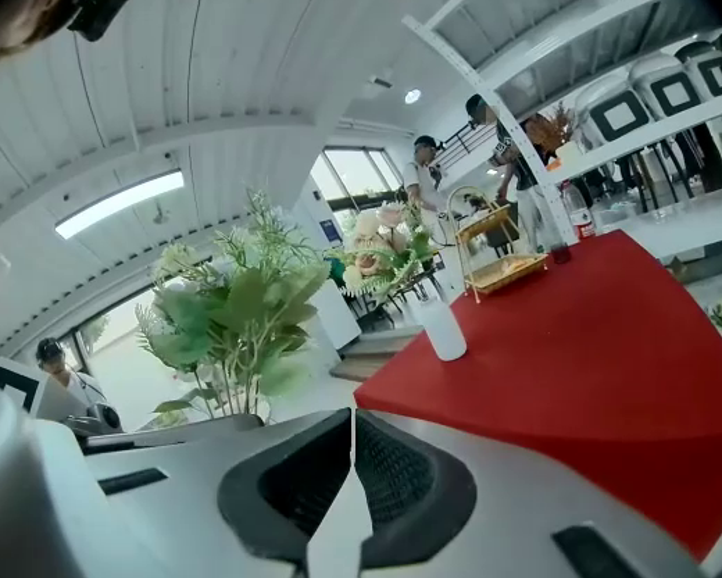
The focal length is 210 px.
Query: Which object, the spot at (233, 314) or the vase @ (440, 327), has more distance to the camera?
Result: Probably the vase @ (440, 327).
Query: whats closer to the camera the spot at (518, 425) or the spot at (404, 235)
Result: The spot at (518, 425) is nearer.
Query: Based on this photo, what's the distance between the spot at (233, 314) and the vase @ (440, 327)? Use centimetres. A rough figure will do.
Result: Best guess: 33 cm.
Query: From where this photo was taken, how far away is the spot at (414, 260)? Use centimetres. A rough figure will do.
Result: Roughly 31 cm from the viewpoint.
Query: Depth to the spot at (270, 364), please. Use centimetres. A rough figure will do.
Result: The camera is 14 cm from the spot at (270, 364).
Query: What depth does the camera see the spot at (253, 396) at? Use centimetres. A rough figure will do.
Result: The depth is 13 cm.
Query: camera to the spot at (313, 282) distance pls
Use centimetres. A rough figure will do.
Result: About 16 cm.
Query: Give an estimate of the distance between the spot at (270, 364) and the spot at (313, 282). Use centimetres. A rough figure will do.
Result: roughly 7 cm
